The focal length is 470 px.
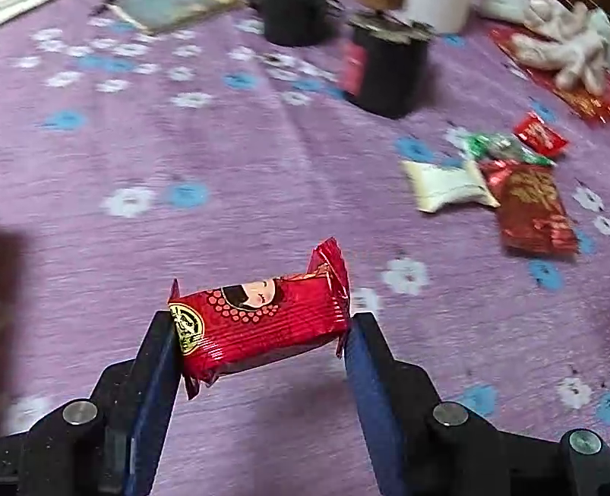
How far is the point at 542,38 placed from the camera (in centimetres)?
43.5

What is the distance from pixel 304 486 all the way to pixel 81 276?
5.51 inches

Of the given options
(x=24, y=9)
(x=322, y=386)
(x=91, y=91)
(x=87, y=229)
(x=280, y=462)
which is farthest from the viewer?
(x=24, y=9)

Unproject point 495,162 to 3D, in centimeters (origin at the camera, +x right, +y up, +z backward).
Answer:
(13.1, 5.5, -29.6)

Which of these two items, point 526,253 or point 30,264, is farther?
point 526,253

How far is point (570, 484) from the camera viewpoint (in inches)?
2.48

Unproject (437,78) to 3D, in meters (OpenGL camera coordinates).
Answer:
(0.108, 0.132, -0.344)

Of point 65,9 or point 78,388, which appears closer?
point 78,388

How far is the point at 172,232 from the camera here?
0.763ft

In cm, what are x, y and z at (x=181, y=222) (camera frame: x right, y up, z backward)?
(-6.4, 1.3, -23.7)

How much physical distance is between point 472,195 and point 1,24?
44.9cm

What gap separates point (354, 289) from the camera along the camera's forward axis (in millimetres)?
228

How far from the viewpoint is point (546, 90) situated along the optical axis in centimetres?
37.1

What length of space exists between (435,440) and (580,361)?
0.616ft

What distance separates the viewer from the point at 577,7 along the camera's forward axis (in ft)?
1.317

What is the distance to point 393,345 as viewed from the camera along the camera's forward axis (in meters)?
0.212

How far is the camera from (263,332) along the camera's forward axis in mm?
113

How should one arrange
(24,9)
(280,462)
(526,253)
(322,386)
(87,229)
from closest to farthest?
(280,462)
(322,386)
(87,229)
(526,253)
(24,9)

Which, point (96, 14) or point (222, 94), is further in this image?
point (96, 14)

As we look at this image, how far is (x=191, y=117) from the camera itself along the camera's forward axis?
287mm

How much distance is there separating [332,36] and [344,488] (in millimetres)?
354

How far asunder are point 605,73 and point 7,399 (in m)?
0.569

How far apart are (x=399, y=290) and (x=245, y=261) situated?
0.078 metres
